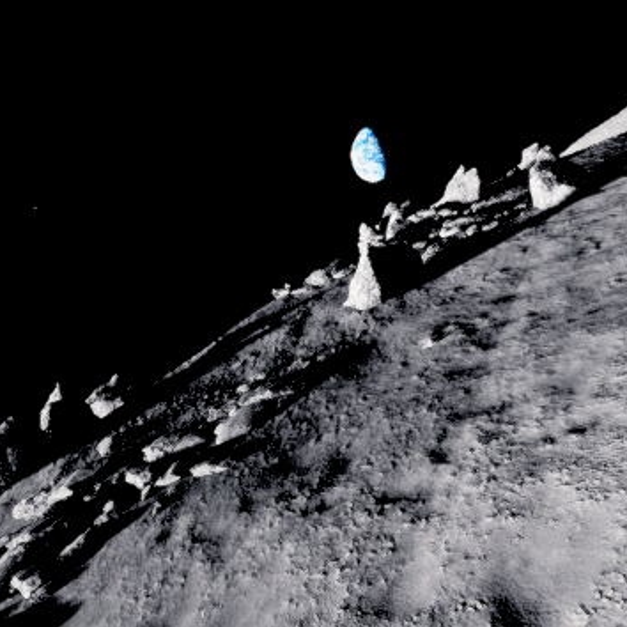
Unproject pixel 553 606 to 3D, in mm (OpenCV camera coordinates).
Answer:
(1896, 2316, 4060)

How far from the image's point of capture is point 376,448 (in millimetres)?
9631

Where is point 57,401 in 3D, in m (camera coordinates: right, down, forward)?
(-10.08, 3.64, 22.84)

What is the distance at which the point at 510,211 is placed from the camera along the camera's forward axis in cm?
2668

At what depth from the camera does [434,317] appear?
52.7 ft

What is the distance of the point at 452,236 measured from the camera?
89.4 feet

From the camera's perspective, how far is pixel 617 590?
3.82m

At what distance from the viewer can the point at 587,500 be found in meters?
5.05

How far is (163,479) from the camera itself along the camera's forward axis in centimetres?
1346

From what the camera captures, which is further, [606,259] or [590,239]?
[590,239]

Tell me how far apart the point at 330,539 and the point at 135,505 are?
7546mm

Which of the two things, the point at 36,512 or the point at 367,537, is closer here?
the point at 367,537

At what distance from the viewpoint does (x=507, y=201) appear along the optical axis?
100 ft

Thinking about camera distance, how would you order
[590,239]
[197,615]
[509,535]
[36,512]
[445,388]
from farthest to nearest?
[36,512] → [590,239] → [445,388] → [197,615] → [509,535]

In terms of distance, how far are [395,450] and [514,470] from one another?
2928 mm

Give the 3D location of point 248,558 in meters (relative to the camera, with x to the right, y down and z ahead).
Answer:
(-1.01, 3.86, 8.44)

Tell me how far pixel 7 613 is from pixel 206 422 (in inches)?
278

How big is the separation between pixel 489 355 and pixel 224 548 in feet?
20.4

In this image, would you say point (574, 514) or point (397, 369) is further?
point (397, 369)

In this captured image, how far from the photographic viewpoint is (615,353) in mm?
7584

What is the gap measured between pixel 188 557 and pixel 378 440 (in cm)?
393

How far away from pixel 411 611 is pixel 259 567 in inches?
134

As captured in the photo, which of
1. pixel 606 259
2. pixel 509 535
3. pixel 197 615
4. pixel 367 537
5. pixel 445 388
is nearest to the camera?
pixel 509 535
